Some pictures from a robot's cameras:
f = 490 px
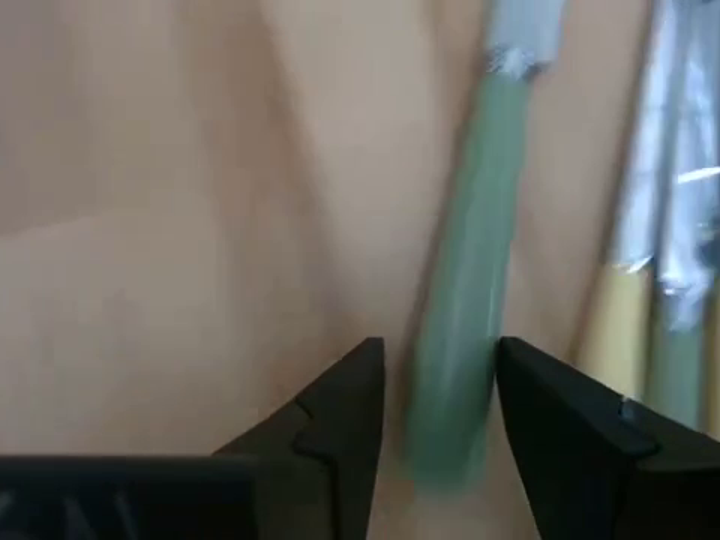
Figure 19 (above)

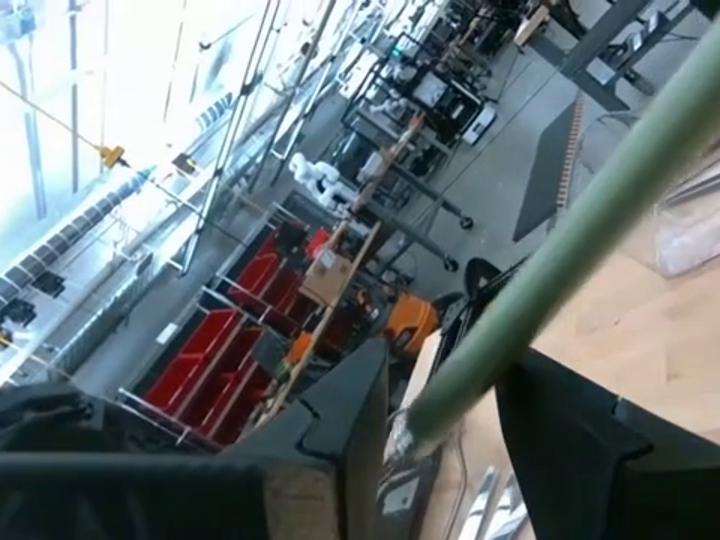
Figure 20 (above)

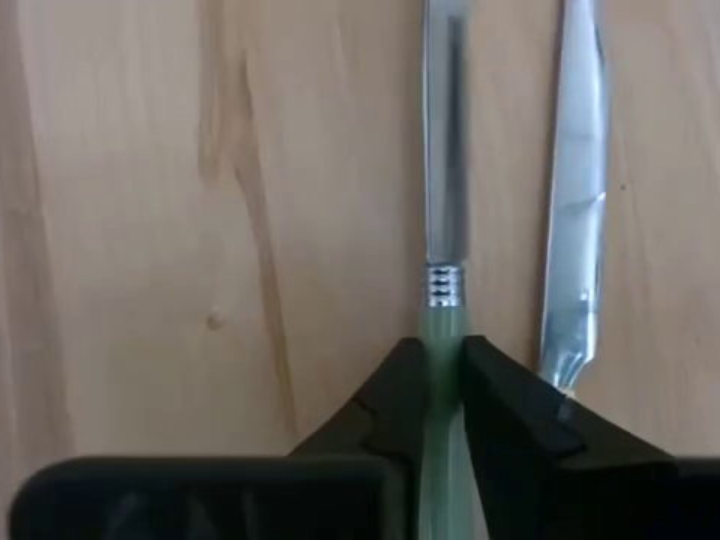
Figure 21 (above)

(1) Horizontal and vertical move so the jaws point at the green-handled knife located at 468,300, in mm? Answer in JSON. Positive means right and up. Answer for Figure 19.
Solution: {"right_mm": 7, "up_mm": 10}
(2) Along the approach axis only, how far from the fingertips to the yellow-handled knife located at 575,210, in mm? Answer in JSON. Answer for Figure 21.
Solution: {"estimate_mm": 15}
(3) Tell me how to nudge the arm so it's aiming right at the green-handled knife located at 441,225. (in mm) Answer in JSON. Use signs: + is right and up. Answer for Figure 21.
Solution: {"right_mm": 0, "up_mm": 28}
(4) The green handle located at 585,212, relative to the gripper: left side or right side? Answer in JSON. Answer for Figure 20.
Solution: {"estimate": "right"}
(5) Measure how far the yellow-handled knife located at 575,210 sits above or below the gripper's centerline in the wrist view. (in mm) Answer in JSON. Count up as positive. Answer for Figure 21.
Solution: {"up_mm": 30}
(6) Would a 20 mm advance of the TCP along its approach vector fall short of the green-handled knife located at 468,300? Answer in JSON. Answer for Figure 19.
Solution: {"estimate": false}
